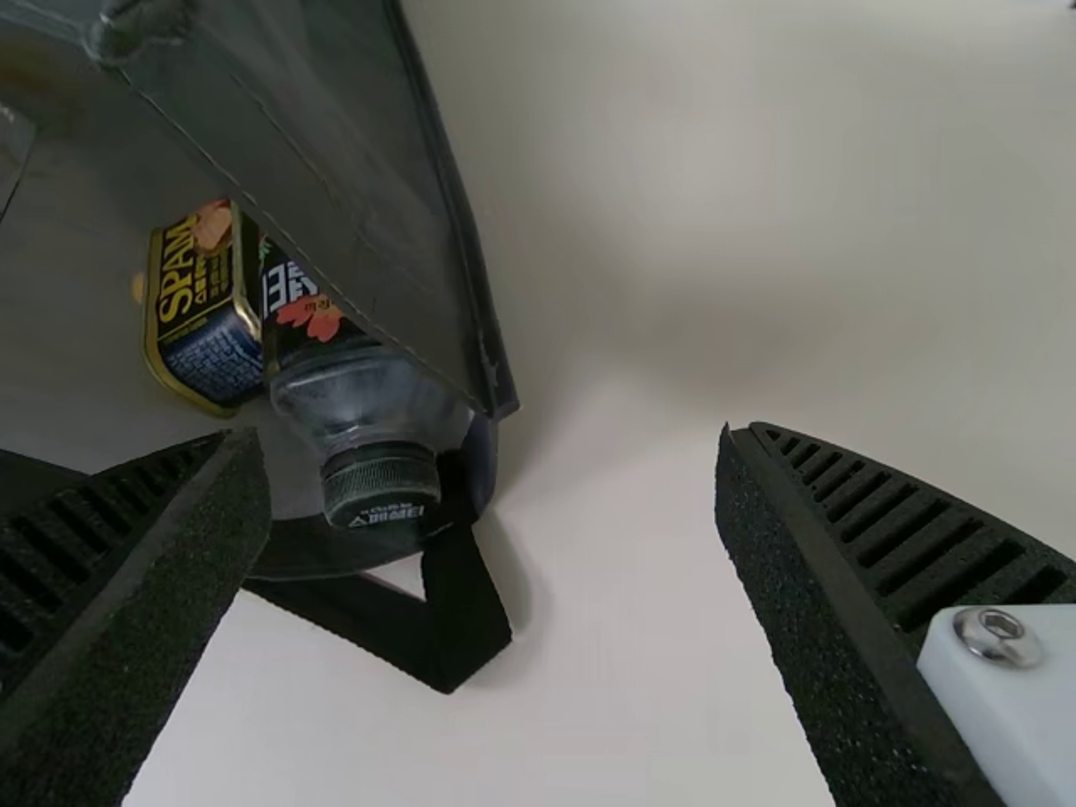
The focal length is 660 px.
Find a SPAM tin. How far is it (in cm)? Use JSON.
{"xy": [199, 318], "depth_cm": 26.8}
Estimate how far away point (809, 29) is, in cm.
26.9
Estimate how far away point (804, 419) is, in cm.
22.5
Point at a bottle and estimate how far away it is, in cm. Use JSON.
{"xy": [375, 419], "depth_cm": 22.6}
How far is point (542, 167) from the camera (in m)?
0.299
